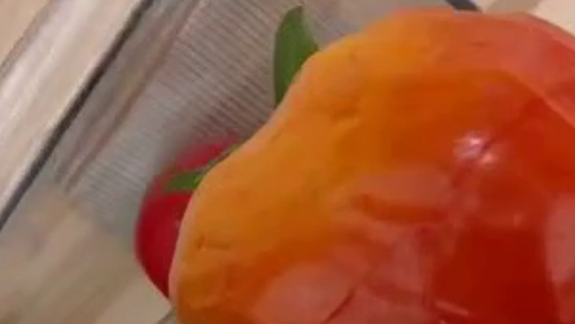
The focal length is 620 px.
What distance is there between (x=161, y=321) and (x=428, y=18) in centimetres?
23.4

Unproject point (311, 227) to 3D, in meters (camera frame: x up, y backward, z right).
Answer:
(-0.008, -0.071, 0.003)

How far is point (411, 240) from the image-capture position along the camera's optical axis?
67mm

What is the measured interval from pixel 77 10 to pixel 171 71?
102 millimetres

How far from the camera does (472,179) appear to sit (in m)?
0.066

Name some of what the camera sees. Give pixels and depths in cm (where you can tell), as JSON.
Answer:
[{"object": "red-orange round fruit", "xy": [437, 277], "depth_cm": 6.6}, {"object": "tub wall", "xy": [89, 98]}]

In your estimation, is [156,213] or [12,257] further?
[12,257]

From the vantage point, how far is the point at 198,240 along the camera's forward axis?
3.22 inches

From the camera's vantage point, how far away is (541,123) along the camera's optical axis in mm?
68

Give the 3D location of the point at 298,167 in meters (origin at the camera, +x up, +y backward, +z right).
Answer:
(-0.001, -0.075, 0.001)

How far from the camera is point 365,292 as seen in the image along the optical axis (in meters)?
0.067

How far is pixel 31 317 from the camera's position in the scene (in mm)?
275

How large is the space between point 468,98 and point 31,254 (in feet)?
0.775

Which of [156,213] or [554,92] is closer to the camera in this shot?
[554,92]

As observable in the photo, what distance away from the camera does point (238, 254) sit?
0.076 metres

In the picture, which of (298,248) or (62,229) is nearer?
(298,248)

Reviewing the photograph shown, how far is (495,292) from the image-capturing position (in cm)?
6.5
